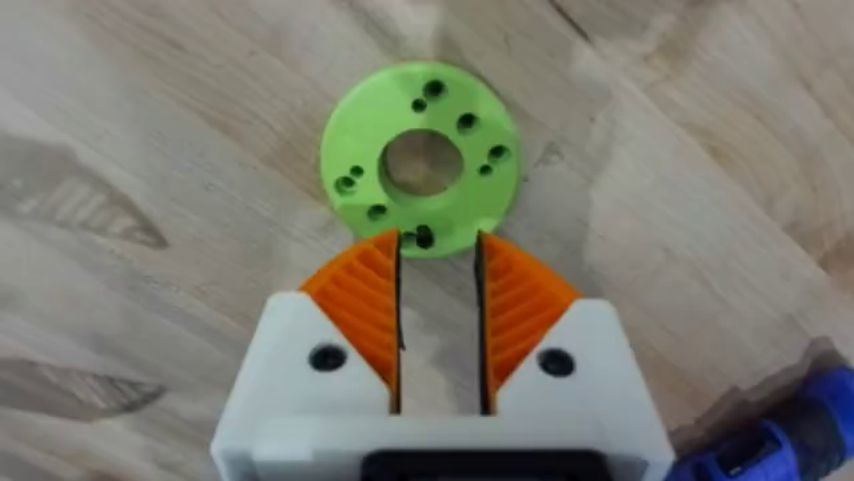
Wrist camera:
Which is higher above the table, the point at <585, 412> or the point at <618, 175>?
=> The point at <585, 412>
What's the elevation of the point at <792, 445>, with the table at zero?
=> Around 1.2 inches
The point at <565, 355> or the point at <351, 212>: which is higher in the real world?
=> The point at <565, 355>
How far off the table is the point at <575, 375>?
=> Around 6.1 inches
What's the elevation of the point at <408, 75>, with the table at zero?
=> Around 0.8 inches
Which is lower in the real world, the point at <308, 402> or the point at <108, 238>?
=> The point at <108, 238>
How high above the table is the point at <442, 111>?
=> Around 0.8 inches
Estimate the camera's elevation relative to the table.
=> Around 8.8 inches
